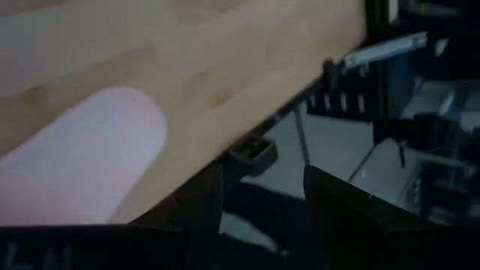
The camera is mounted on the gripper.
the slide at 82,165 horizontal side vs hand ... left
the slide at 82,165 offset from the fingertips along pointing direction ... 9.6 cm
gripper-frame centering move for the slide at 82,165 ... left by 15.2 cm, down by 4.2 cm
